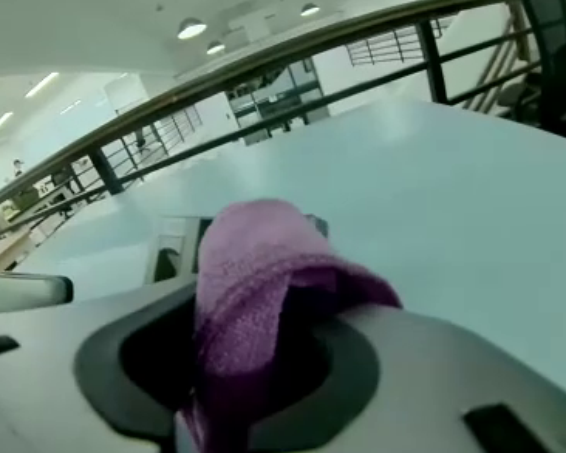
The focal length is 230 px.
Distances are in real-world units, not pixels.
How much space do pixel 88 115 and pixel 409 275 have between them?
6210 mm

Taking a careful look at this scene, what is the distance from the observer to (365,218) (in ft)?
0.937

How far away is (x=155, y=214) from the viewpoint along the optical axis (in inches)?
18.96

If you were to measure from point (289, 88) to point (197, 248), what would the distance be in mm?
7541

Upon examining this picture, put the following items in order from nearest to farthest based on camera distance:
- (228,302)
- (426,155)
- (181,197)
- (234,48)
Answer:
1. (228,302)
2. (426,155)
3. (181,197)
4. (234,48)

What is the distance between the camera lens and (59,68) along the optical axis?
62.31 inches

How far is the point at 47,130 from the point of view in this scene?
11.233 ft

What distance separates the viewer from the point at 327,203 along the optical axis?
0.333 metres

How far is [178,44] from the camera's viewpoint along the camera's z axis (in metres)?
4.177

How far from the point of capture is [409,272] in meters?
0.214

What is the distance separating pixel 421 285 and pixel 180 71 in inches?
293.31

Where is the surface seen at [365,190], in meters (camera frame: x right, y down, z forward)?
(0.116, -0.046, 0.327)

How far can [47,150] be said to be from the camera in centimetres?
357.8

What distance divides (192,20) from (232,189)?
3895 mm

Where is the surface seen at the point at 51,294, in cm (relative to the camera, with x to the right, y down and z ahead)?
(-16.6, 6.6, 12.9)

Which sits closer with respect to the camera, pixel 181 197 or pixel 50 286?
pixel 50 286

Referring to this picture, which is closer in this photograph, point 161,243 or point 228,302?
point 228,302

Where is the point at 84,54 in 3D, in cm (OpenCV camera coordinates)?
(-272.1, -224.1, 186.7)

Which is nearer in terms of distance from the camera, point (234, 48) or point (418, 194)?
point (418, 194)

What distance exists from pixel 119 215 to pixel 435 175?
690 millimetres

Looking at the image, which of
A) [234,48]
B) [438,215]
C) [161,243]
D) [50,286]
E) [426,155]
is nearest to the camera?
[50,286]

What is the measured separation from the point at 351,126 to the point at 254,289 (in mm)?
565

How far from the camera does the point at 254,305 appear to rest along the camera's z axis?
0.077 meters
